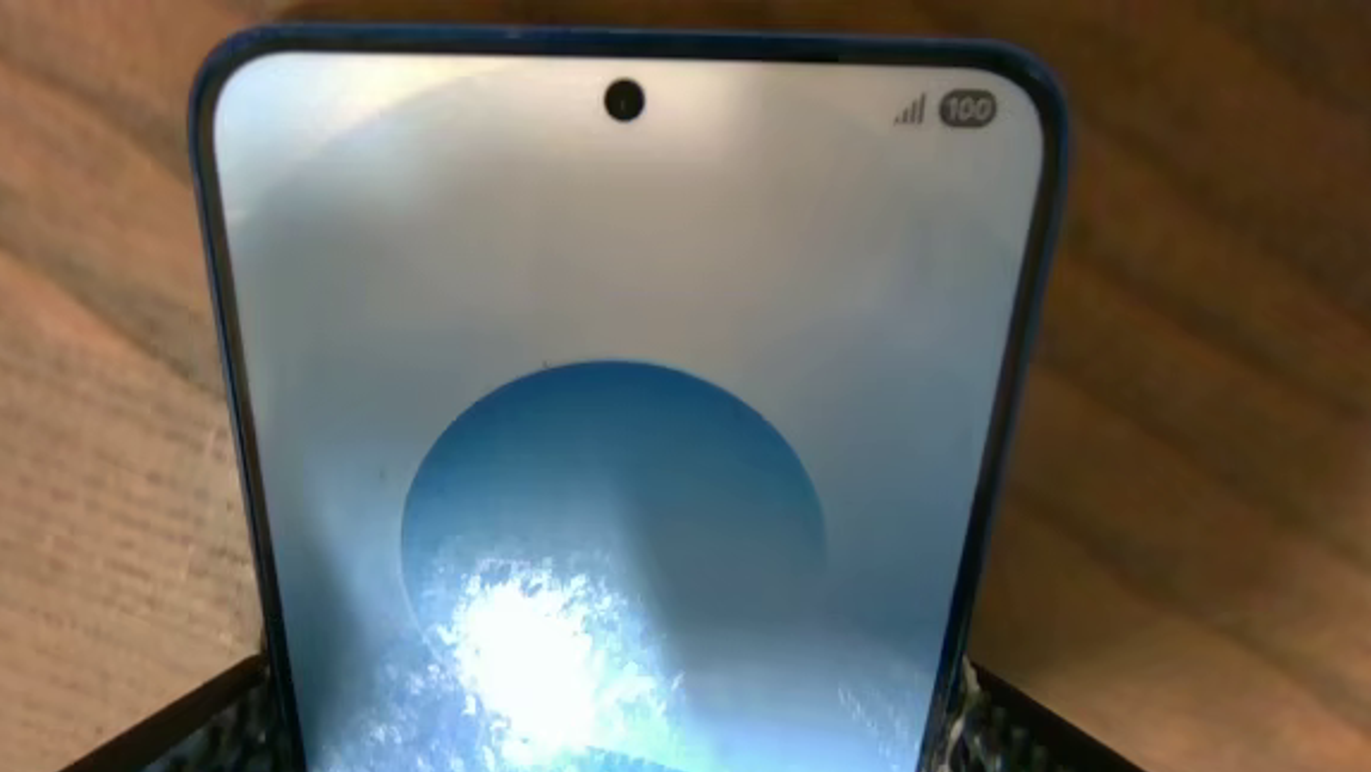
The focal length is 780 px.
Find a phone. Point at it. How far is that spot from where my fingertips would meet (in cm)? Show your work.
Where the fingertips would meet: at (608, 705), depth ~ 9.5 cm
Phone: at (626, 266), depth ~ 7.1 cm
Ahead = object depth - fingertip depth = 7.1 - 9.5 = -2.4 cm
Right of the fingertips ~ 0.2 cm
Down from the fingertips ~ -4.9 cm
Distance = sqrt(ahead**2 + right**2 + down**2) = sqrt((-2.4)**2 + 0.2**2 + (-4.9)**2) = 5.5 cm
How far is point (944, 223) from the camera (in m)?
0.070
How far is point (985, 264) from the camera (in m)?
0.071
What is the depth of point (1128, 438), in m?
0.083
